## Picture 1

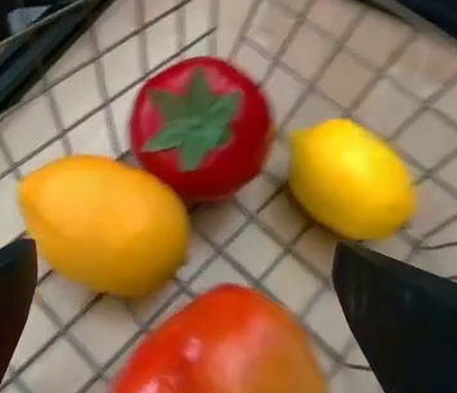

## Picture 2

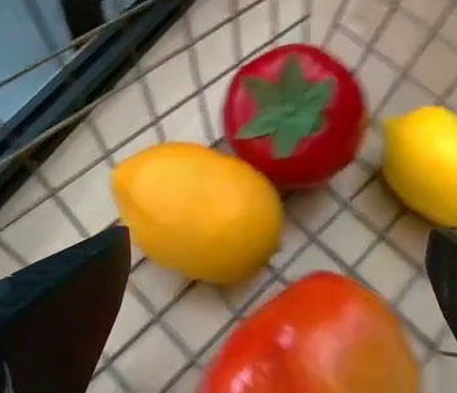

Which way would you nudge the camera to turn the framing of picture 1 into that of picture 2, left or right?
Left
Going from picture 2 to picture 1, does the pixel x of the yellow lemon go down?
Yes
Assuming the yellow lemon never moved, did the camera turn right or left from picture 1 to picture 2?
Left
